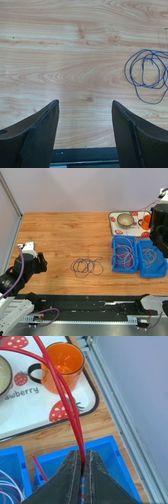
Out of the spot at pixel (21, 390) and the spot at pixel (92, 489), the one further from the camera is the spot at pixel (21, 390).
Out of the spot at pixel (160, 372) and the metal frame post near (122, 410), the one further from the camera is the metal frame post near (122, 410).
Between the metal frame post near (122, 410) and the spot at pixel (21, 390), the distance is 255 mm.
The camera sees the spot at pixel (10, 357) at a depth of 709 mm.
